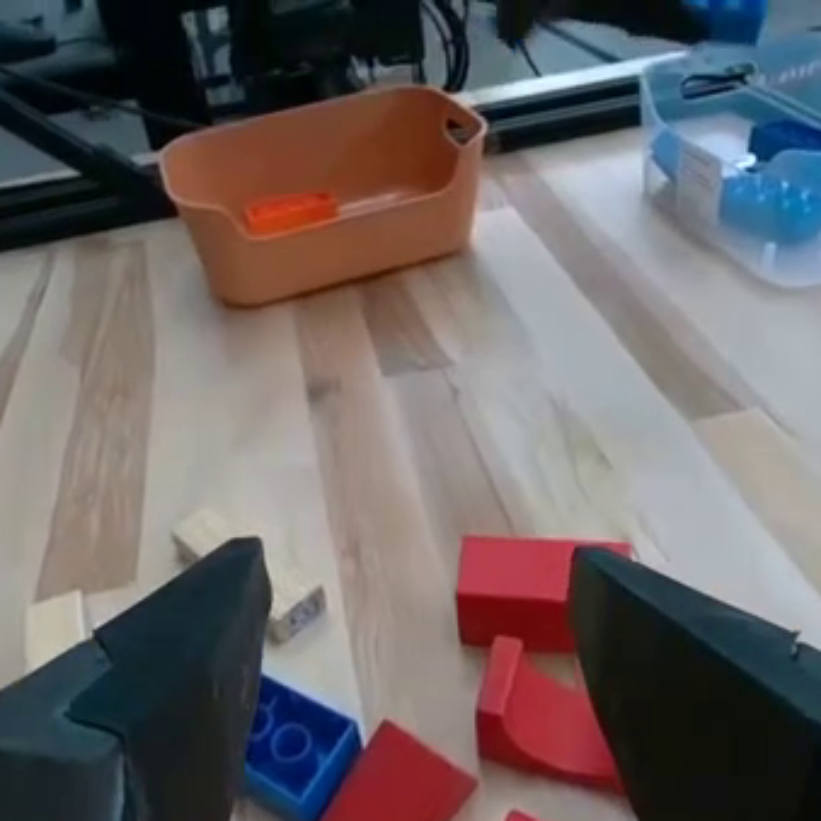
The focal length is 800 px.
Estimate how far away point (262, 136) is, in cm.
57.5
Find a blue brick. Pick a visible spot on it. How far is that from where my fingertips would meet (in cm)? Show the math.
Where the fingertips would meet: pixel (435, 580), depth: about 10.9 cm
Blue brick: pixel (296, 744), depth: about 25.9 cm
Ahead = object depth - fingertip depth = 25.9 - 10.9 = 15.0 cm
Right of the fingertips: about -3.1 cm
Down from the fingertips: about 7.9 cm
Total distance = sqrt(ahead^2 + right^2 + down^2) = sqrt(15.0^2 + (-3.1)^2 + 7.9^2) = 17.2 cm
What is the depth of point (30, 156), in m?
0.772
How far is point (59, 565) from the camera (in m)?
0.362
